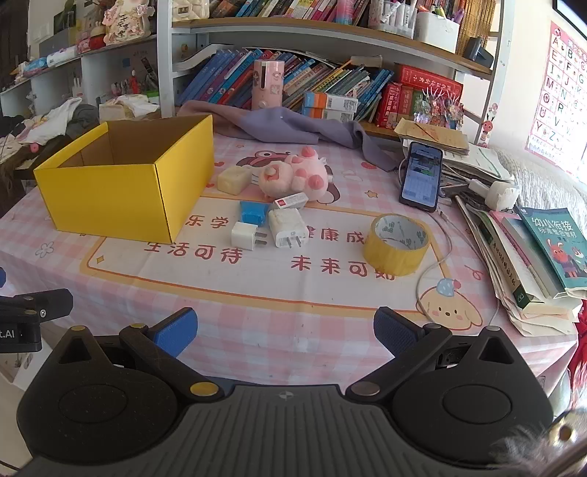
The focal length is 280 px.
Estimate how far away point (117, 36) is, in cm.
51.8
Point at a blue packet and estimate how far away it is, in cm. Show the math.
Location: (254, 213)
Endpoints: (240, 212), (265, 215)
Apparent span = √((265 − 240)² + (215 − 212)²) = 25 px
Real span ≈ 3.5 cm
Distance = focal length × real span / apparent span = 280 × 3.5 / 25 = 39.2 cm
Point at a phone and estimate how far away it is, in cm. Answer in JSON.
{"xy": [421, 176], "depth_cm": 47.4}
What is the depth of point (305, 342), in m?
0.261
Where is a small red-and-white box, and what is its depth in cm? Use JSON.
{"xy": [292, 201], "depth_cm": 38.8}
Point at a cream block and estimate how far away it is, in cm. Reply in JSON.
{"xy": [233, 180], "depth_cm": 42.9}
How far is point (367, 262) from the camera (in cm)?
34.5
